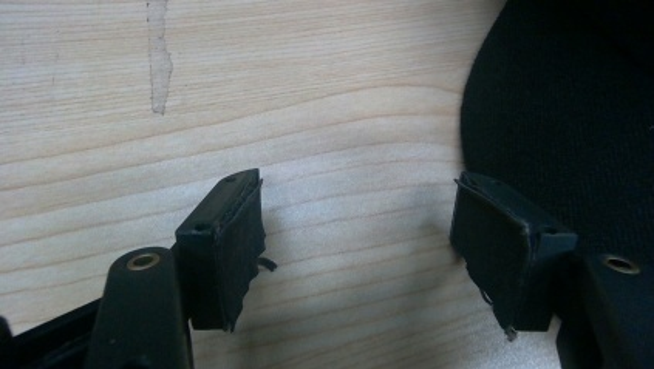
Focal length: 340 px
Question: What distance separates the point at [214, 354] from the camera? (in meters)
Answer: 0.126 meters

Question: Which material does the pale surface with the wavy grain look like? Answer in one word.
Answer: Wood

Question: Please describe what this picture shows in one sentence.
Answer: A robot gripper's two dark, open jaws with worn pads are seen above a light wood-grain surface, with a black fabric-like object on the right.

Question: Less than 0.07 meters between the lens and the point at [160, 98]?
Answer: no

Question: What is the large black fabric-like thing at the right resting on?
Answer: On the pale tabletop

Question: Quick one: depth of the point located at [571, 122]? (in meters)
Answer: 0.140 meters

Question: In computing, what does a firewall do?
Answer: Filters network traffic

